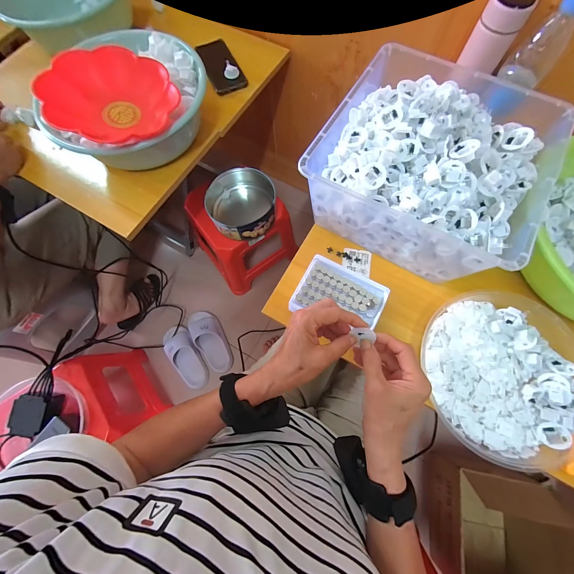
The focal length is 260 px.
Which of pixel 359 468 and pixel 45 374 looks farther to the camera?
pixel 45 374

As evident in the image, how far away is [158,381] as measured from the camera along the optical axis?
846mm

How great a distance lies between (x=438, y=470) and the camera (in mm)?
725

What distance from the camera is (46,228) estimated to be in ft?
2.07

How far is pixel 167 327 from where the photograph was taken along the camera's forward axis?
38.83 inches

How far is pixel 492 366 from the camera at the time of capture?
378 mm

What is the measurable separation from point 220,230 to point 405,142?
506 mm

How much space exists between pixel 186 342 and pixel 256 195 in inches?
21.53

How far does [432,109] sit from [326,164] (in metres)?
0.15

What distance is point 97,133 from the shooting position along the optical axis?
449 mm

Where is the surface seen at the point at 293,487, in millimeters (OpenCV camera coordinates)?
(6, 195, 252)

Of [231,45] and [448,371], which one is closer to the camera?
[448,371]

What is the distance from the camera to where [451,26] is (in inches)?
18.49

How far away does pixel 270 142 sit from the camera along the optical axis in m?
0.94

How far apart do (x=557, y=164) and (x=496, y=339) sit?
248mm

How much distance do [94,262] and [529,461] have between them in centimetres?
104.2

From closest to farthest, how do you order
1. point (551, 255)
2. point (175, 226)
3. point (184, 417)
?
point (184, 417), point (551, 255), point (175, 226)

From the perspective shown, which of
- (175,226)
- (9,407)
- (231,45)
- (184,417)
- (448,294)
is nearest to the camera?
(184,417)

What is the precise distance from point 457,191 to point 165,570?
441 millimetres

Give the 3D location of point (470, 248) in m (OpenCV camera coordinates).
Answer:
(0.228, -0.048, 0.321)

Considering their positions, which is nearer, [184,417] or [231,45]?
[184,417]

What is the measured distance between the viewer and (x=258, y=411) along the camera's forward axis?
11.98 inches

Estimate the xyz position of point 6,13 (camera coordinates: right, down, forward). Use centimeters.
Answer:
(-67.9, -66.3, 62.5)
